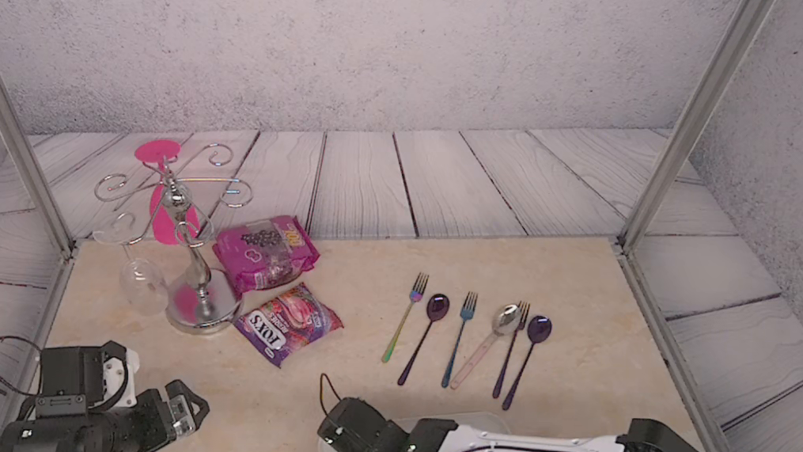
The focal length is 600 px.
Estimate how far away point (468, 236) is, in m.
1.266
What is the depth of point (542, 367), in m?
1.036
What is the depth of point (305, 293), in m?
1.113
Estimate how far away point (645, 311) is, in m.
1.143
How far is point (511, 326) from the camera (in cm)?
107.6
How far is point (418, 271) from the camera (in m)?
1.178
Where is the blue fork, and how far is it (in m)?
(469, 304), 1.126 m
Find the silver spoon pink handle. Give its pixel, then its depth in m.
(505, 320), 1.083 m
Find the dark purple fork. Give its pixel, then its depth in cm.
(523, 308), 111.0 cm
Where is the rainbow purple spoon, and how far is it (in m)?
(437, 309), 1.109 m
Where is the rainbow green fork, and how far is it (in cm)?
(416, 295), 114.5 cm
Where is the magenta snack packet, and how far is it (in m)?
(272, 251), 1.133 m
